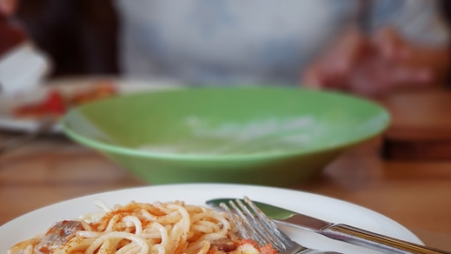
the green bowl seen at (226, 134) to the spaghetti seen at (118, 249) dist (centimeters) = 32
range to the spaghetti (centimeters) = 60
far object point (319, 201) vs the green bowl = green bowl
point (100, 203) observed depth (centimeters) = 65
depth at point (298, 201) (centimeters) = 66
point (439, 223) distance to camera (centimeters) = 70
